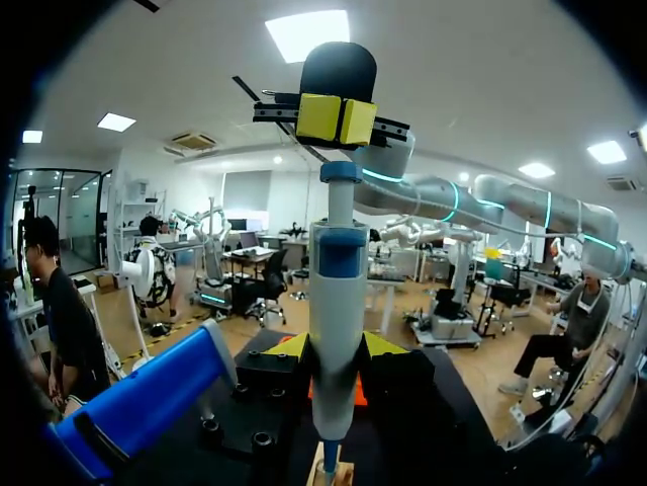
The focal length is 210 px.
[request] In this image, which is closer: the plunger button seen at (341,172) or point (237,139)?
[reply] the plunger button seen at (341,172)
